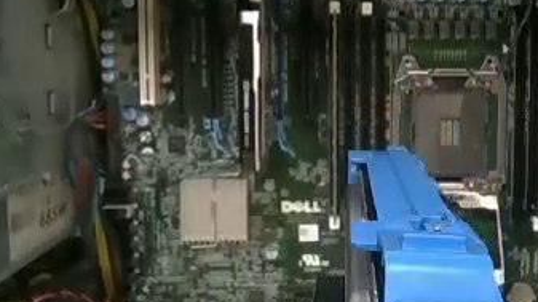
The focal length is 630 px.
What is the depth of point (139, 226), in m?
0.419
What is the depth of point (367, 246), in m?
0.125
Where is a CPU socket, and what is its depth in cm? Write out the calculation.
Pixel: (449, 107)
Edges: (393, 118), (505, 118)
Size in pixels = 505 - 393 = 112 px
Real size ≈ 7.5 cm
Distance from the camera = focal length · real size / size in pixels = 630 · 7.5 / 112 = 42.2 cm
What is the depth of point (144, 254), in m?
0.421
